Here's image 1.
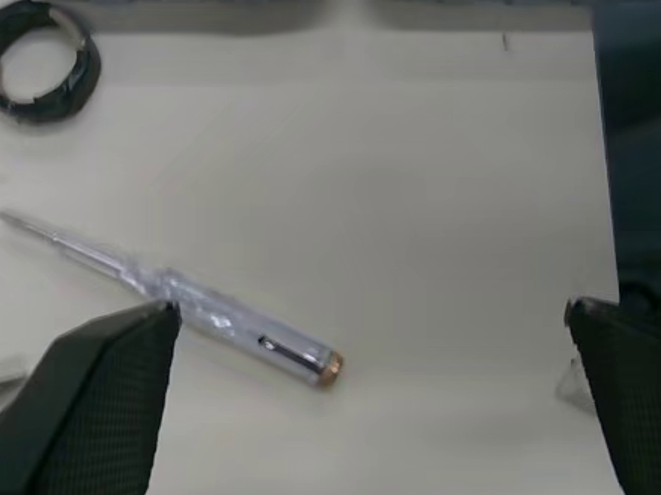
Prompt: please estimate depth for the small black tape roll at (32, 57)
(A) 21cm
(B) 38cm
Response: (A) 21cm

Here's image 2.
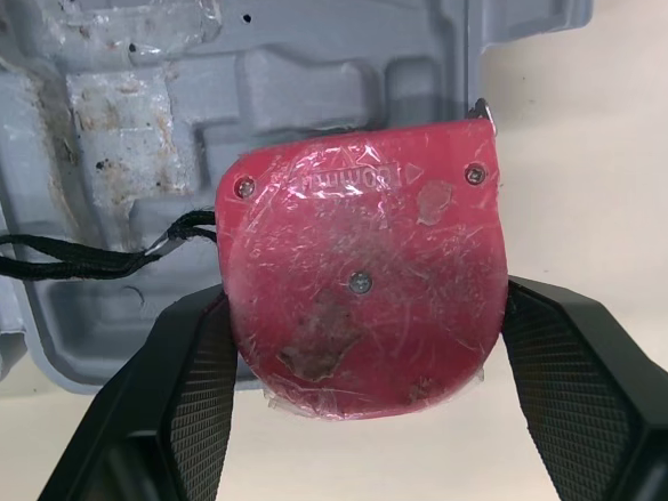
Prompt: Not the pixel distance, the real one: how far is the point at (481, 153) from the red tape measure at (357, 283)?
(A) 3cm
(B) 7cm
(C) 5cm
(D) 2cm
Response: (A) 3cm

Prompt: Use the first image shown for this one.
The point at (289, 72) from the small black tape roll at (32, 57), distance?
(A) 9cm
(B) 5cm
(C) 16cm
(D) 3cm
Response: (A) 9cm

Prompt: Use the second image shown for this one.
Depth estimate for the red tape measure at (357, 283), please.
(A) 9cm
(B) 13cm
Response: (A) 9cm

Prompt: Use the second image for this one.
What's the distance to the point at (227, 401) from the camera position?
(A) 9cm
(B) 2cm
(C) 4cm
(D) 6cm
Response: (A) 9cm

